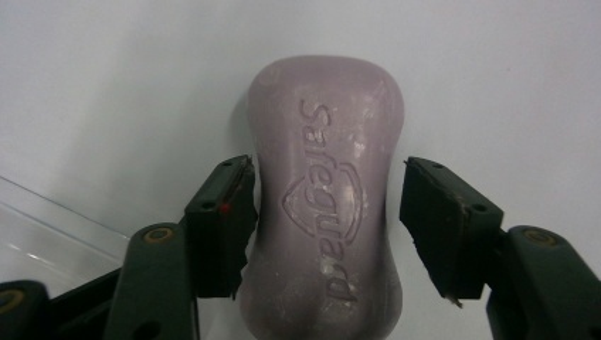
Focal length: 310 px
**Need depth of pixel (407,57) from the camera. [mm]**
Depth: 118 millimetres.

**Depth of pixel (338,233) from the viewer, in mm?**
It's 75 millimetres away.

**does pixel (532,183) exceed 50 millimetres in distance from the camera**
yes

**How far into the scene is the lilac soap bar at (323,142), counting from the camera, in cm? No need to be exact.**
Roughly 7 centimetres.

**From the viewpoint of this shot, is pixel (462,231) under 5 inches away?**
yes

